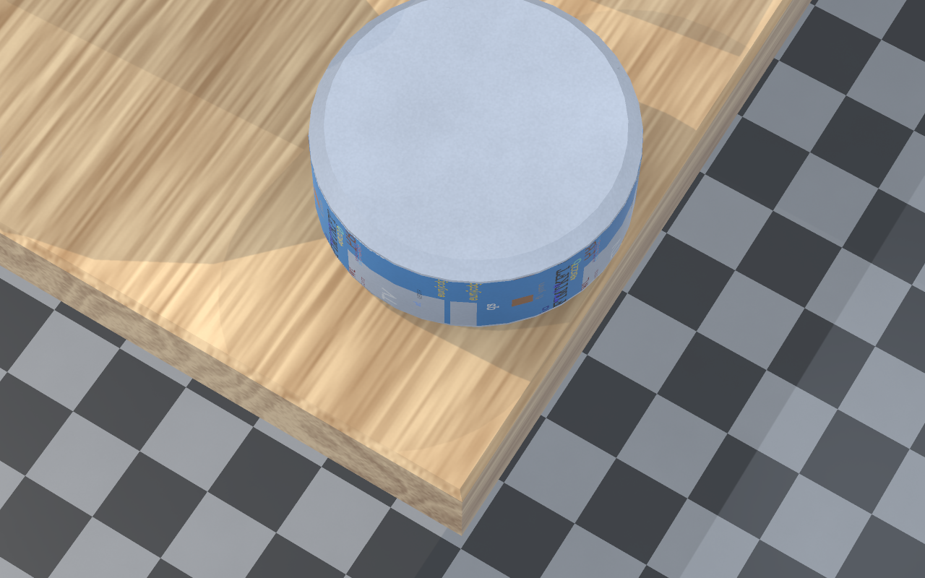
The distance between the lens and the surface at (836, 82) is 149cm.
The camera is separated from the can near (475, 158) by 62cm.
The scene depth at the surface at (698, 388) is 140cm.
The estimated depth of the surface at (589, 227) from the camera is 62cm.
The surface at (888, 344) has a depth from the camera of 141cm.
